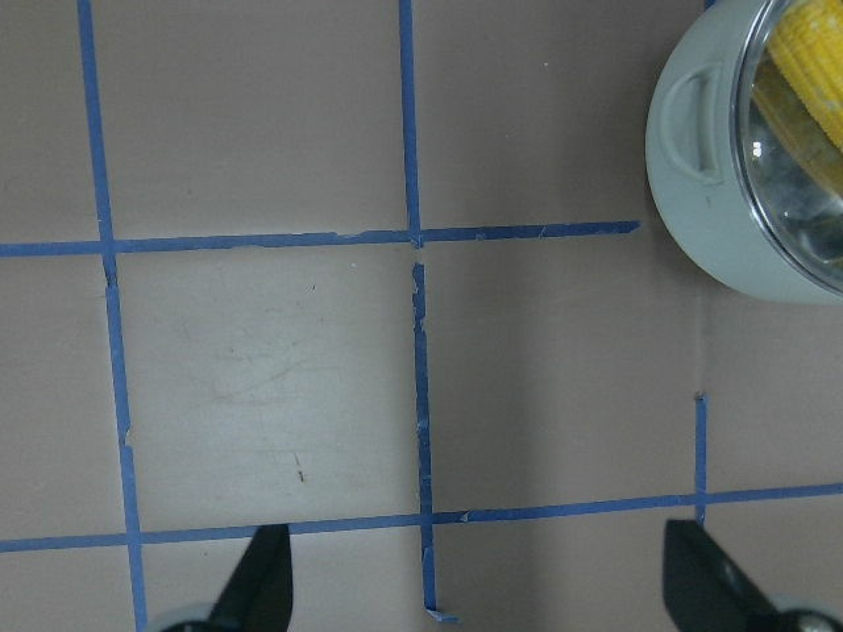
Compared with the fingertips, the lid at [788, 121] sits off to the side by 0.259 m right.
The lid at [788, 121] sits 0.459 m from the camera.
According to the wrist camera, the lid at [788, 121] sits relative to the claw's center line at 0.171 m up.
